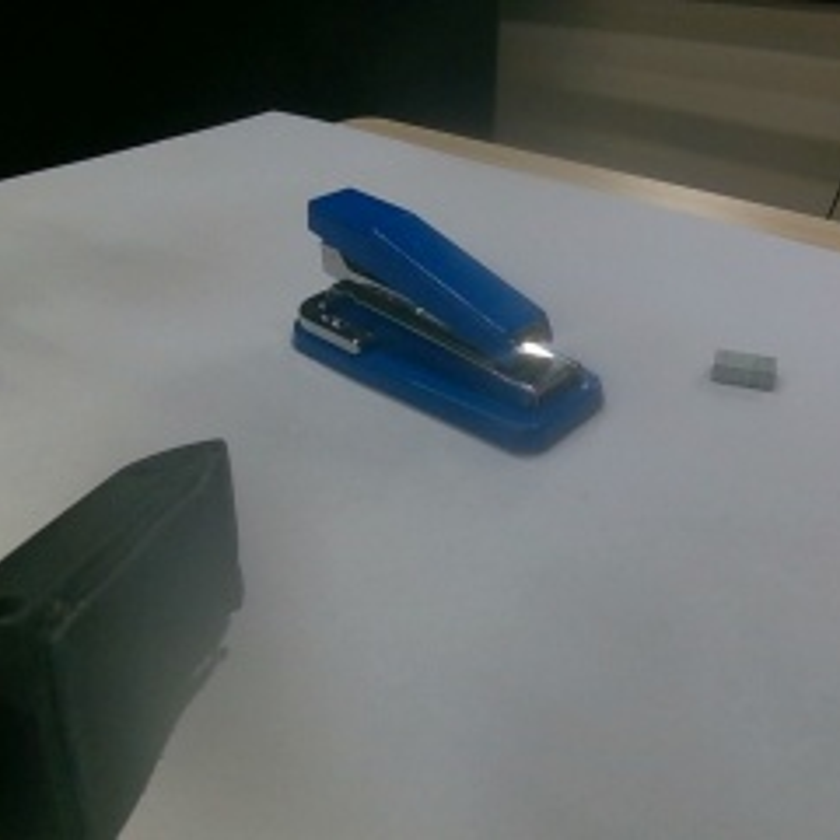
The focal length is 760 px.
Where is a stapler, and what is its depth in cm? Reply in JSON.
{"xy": [418, 323], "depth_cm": 29.1}
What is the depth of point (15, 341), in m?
0.328
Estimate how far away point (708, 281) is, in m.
0.373
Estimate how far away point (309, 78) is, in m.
1.045
